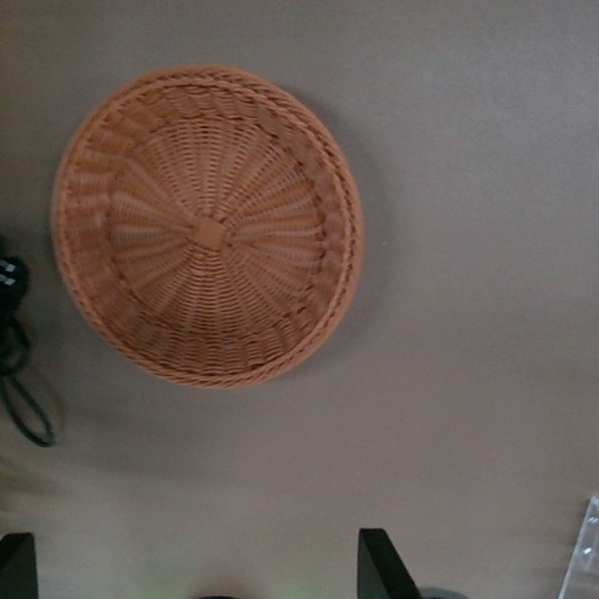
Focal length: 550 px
Query: Depth estimate for the basket at 207,227, please.
Result: About 54.4 cm.
Query: The basket at 207,227 — how wide is it in reality?
Result: That'd be about 29.0 cm.
